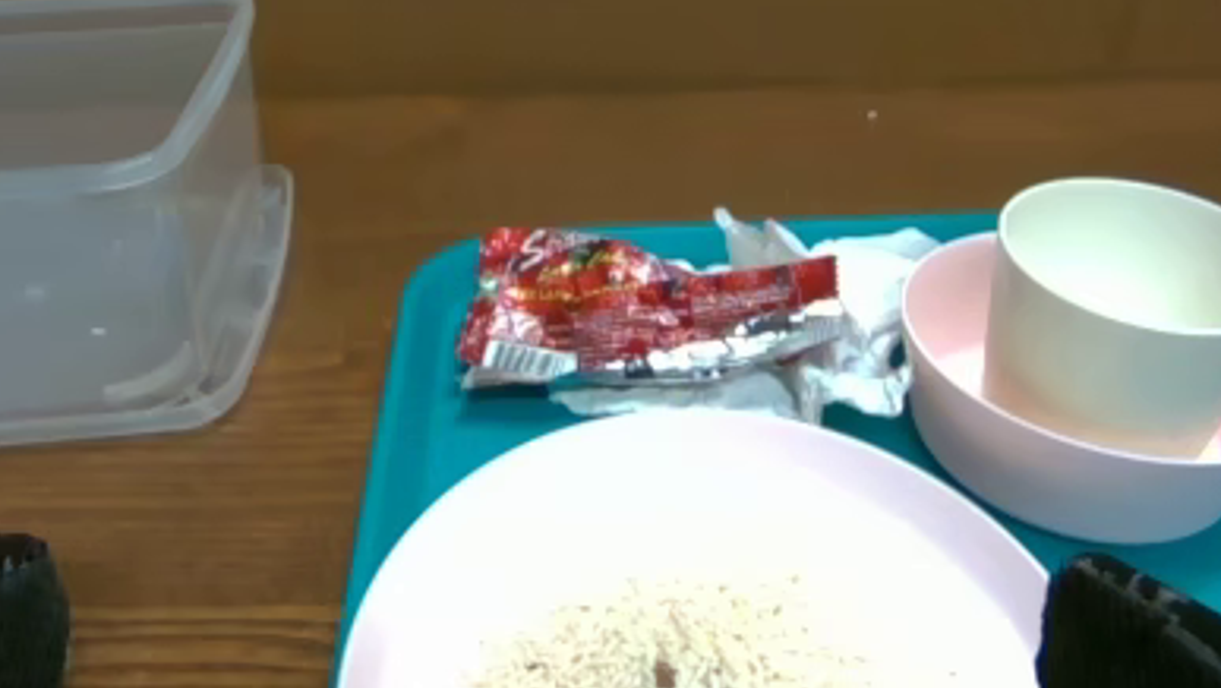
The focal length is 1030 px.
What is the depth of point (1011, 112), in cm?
57.2
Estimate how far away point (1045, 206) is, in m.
0.31
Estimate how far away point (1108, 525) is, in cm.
29.0
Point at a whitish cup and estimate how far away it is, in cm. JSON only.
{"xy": [1146, 291], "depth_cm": 30.8}
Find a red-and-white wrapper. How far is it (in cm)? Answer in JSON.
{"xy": [594, 317], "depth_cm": 36.0}
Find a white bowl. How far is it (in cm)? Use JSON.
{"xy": [1099, 493], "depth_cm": 28.1}
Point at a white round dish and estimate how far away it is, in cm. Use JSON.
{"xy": [651, 493], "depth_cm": 30.2}
